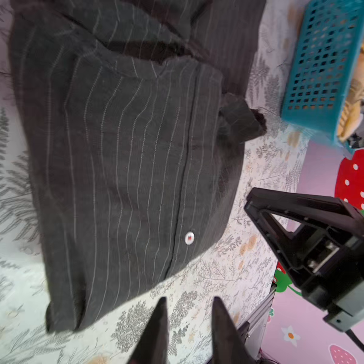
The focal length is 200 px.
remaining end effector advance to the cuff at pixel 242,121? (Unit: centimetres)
16.7 cm
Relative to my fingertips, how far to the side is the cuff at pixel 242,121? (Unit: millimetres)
right 58 mm
